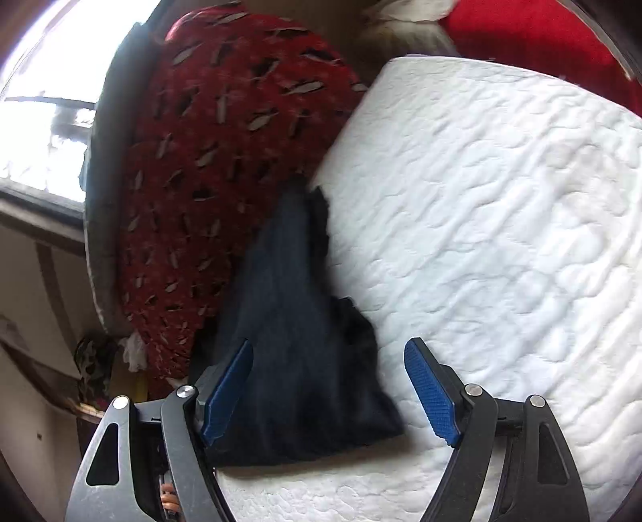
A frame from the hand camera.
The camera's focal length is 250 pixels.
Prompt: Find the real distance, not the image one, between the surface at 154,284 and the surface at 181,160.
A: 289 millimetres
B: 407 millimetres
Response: A

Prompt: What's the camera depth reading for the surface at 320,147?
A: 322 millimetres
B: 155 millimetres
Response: A

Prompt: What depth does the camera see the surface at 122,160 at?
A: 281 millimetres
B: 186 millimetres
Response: A

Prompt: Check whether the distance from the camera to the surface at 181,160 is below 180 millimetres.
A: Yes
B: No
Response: B

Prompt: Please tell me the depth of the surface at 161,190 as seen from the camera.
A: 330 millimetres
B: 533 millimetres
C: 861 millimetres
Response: A

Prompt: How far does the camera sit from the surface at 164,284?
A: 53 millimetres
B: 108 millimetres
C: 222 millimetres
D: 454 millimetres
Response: D

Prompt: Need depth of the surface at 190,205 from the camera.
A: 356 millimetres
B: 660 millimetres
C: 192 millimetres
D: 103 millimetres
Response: A

